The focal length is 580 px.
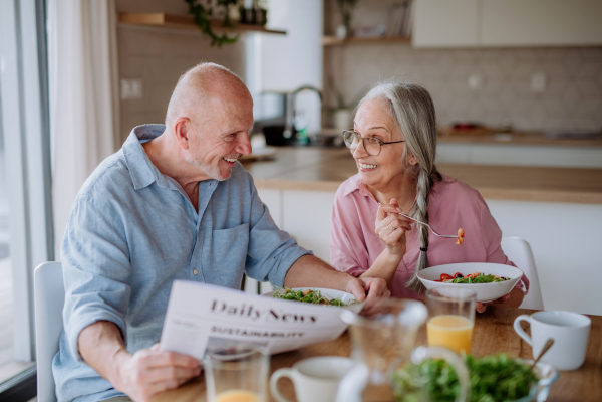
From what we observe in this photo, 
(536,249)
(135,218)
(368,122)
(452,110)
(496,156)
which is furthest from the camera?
(452,110)

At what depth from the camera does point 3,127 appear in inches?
96.7

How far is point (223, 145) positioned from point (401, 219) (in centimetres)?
49

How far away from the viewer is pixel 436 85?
16.7ft

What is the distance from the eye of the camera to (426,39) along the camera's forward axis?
14.6 feet

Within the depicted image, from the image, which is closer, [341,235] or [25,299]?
[341,235]

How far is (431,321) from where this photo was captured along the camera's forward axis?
3.26ft

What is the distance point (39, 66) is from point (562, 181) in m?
2.28

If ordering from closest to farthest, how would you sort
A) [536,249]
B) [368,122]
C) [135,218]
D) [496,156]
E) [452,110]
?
[135,218], [368,122], [536,249], [496,156], [452,110]

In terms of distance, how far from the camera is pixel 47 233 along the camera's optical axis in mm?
2580

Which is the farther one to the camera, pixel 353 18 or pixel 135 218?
pixel 353 18

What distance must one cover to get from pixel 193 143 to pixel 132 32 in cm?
191

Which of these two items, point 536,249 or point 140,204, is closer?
point 140,204

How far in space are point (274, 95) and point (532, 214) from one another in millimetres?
3477

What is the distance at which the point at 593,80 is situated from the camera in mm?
4676

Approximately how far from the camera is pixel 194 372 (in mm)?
950

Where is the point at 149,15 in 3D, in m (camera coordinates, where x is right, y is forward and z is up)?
(-0.74, 2.85, 0.90)

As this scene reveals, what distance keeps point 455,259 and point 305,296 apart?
0.64 meters

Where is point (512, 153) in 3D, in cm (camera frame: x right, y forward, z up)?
(153, 421, 34)

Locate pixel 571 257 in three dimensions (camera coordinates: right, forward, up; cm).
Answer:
(110, 237, -23)

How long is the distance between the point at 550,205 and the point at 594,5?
2524mm

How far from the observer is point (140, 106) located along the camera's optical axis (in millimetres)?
3188

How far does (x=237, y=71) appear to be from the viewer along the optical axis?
4387mm
